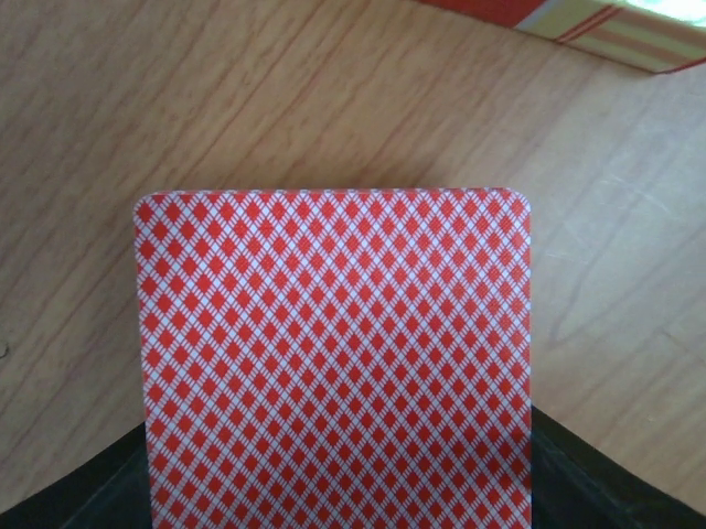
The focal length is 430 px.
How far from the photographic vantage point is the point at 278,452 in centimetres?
6.7

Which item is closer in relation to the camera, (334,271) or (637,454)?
(334,271)

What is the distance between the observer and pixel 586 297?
0.328 ft

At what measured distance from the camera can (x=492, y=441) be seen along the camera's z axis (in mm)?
72

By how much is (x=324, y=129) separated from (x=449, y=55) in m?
0.030

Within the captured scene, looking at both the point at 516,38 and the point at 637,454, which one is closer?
the point at 516,38

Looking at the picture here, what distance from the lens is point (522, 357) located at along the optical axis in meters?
0.072

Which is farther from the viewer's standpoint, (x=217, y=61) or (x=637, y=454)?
(x=637, y=454)

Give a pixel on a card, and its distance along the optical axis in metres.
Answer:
(331, 364), 0.068 metres

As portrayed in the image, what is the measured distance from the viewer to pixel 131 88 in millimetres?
88

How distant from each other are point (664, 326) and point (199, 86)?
0.119 meters

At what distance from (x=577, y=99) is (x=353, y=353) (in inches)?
2.86

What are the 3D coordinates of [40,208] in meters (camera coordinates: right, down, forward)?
(-0.066, -0.012, 0.092)

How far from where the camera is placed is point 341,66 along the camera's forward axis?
0.290 ft

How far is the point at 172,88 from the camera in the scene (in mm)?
88

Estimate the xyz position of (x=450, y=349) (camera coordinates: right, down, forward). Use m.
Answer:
(0.017, 0.014, 0.070)

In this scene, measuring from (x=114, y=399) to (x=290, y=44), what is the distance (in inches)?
3.51

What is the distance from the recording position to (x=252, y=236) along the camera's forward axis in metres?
0.065

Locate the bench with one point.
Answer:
(276, 99)
